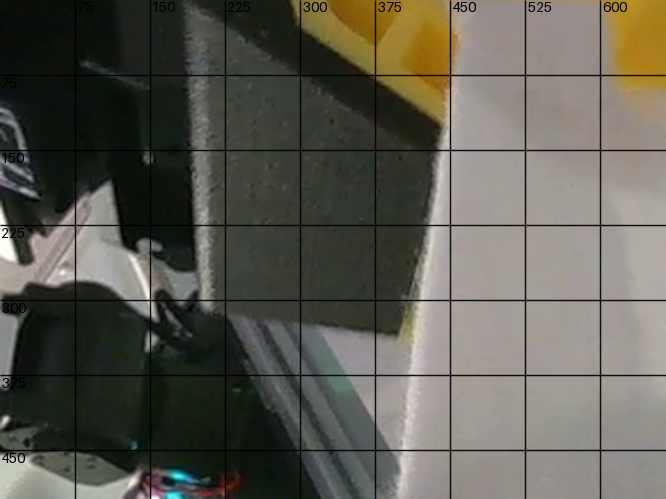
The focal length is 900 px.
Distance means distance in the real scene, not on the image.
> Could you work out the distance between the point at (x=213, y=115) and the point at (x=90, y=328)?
347 mm.
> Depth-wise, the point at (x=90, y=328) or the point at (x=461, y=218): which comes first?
The point at (x=461, y=218).
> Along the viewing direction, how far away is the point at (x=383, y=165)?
99 mm.
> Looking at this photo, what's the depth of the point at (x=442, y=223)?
63 mm.
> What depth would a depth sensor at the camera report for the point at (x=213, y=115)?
105 mm.
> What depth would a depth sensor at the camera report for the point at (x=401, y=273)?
111 mm.
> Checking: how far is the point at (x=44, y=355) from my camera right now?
416 mm.
